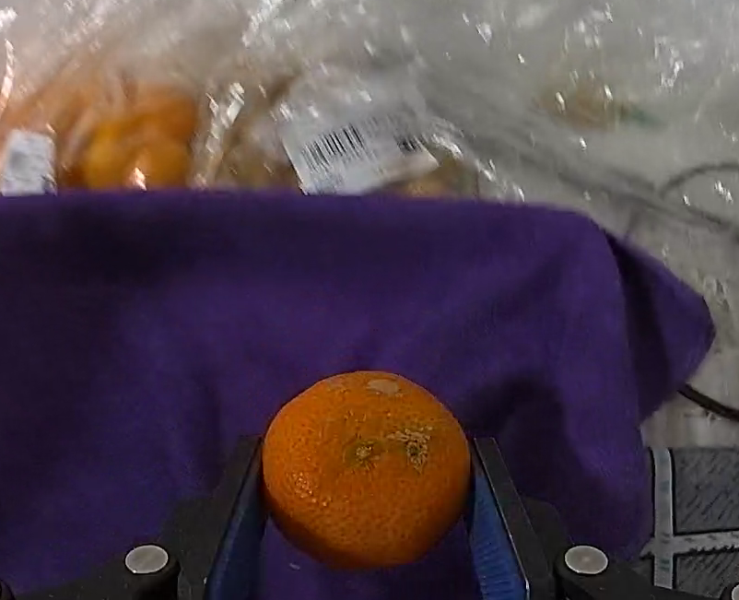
Of pixel column 330, row 501 and pixel column 668, row 584, the camera is closer to pixel column 330, row 501.
Of pixel column 519, row 479 and pixel column 698, row 268, the one farther from the camera is pixel column 698, row 268.
In this image, the depth of pixel column 709, row 170 is roughly 21.3 cm.
